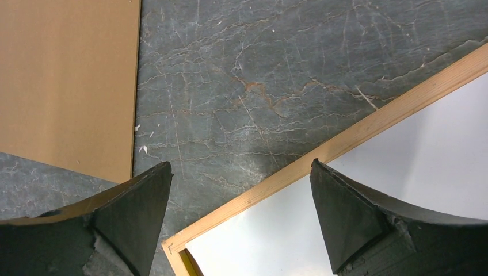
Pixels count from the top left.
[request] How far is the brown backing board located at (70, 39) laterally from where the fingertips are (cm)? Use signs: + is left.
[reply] 20.3
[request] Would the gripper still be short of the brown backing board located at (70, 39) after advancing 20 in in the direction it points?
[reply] No
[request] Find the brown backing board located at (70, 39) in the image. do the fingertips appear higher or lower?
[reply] Lower
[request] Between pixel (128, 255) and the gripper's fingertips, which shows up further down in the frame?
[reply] Pixel (128, 255)
